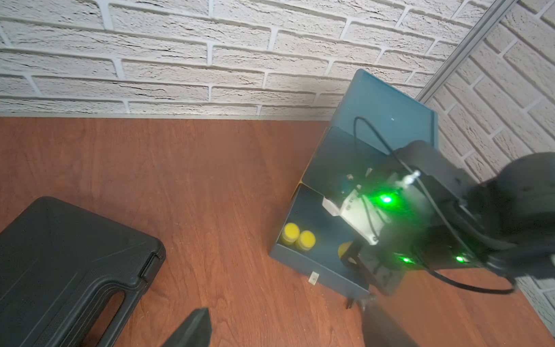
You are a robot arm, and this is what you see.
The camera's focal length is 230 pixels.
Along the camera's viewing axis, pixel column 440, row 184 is 20.6 centimetres out.
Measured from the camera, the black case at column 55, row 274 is 30.3 centimetres away.
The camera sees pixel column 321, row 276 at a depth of 41.4 centimetres.
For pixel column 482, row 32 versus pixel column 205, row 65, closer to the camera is pixel column 205, row 65.
